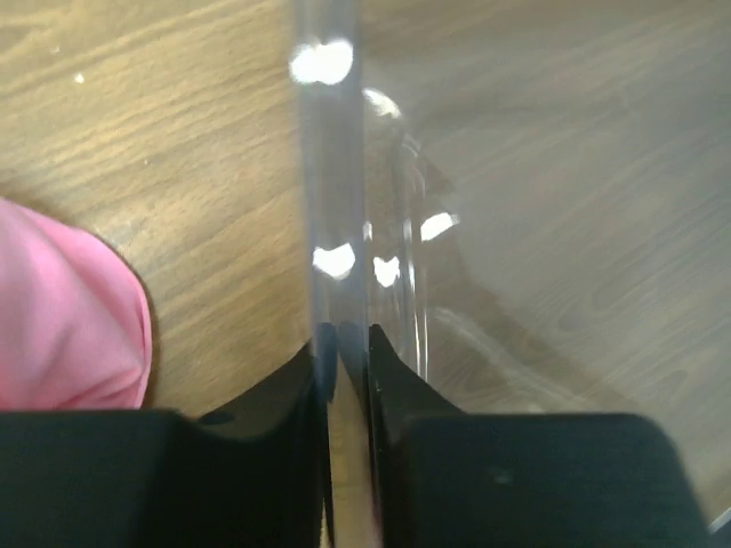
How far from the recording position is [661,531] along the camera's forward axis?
29mm

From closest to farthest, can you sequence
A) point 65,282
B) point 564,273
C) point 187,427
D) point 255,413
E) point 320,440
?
point 187,427
point 255,413
point 320,440
point 65,282
point 564,273

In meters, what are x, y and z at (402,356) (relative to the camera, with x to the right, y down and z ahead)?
(0.016, 0.035, 0.207)

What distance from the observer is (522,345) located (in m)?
0.228

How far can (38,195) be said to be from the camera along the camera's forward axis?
0.156 metres

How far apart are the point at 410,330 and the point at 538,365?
0.253ft

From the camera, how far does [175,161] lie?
16.8cm

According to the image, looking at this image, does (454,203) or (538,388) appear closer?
(454,203)

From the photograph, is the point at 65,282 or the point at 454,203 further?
the point at 454,203

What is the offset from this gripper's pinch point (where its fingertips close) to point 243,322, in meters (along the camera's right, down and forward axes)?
(-0.045, 0.001, 0.033)

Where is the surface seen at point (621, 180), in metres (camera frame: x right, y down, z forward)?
(0.134, -0.053, 0.235)

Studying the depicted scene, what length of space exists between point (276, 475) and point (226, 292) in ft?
0.423

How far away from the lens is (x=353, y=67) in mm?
184

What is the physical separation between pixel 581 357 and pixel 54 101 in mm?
263

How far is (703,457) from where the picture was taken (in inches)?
11.13

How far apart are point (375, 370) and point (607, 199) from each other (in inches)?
7.54

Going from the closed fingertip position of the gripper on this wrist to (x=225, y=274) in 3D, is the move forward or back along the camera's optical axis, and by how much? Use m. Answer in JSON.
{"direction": "forward", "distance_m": 0.029}

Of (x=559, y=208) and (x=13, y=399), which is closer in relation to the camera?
(x=13, y=399)

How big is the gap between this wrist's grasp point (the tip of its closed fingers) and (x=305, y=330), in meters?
0.047

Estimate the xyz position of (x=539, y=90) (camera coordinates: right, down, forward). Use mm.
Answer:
(82, -91, 213)

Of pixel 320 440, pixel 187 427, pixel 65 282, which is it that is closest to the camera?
pixel 187 427

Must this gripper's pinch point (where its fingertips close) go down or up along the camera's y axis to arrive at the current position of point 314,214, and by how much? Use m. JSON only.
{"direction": "up", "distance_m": 0.044}

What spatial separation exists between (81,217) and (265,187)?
67 mm

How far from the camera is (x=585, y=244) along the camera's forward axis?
0.233 metres

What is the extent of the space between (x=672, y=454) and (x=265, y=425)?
0.053 metres

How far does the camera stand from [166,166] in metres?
0.167

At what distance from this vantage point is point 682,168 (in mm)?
247
